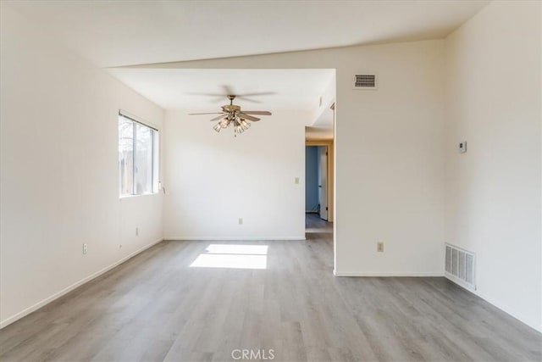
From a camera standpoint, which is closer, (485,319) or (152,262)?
(485,319)

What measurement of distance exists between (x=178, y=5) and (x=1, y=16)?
1.32 m

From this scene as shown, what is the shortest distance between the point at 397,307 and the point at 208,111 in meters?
4.53

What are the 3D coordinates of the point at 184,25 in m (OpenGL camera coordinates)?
(-0.78, 1.41, -2.73)

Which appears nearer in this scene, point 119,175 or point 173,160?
point 119,175

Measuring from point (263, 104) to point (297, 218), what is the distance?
2205 millimetres

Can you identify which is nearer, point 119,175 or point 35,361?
point 35,361

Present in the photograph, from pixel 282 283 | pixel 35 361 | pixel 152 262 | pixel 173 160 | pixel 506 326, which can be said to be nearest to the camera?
pixel 35 361

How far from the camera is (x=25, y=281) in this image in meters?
2.51

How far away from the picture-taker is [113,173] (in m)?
3.95

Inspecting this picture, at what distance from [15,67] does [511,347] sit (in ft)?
13.8

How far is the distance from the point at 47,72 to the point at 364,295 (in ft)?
12.0

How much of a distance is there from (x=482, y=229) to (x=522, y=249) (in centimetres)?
47

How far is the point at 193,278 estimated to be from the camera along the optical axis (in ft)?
11.3

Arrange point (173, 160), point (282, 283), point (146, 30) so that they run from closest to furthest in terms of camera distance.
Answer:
point (146, 30)
point (282, 283)
point (173, 160)

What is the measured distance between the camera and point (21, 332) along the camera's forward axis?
221 centimetres

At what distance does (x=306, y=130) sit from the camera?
631 cm

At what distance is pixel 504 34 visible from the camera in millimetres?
2641

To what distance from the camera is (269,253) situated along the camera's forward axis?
4.65 m

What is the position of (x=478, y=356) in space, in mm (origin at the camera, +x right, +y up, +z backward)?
(1319, -1117, -1924)

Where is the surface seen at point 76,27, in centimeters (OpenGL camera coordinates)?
(-171, 135, -266)

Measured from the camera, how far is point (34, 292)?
2.60m

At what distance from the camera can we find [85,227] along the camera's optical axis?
11.0ft
